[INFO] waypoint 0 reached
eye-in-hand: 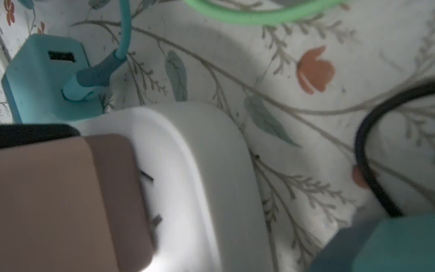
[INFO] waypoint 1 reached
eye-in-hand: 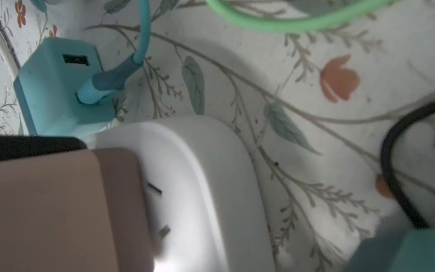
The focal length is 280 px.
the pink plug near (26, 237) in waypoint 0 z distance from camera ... 2.4 inches
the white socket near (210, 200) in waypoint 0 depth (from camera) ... 3.0 inches
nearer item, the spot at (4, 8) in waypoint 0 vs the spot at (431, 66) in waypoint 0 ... The spot at (431, 66) in waypoint 0
